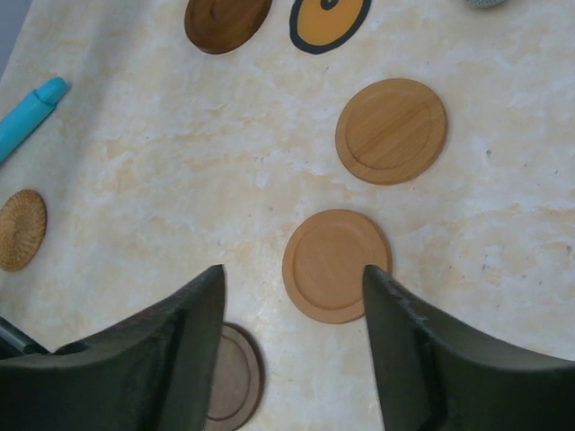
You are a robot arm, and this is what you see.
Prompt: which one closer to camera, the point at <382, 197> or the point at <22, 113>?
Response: point at <382, 197>

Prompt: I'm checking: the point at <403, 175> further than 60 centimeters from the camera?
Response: No.

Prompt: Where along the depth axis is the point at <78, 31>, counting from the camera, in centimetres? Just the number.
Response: 56.6

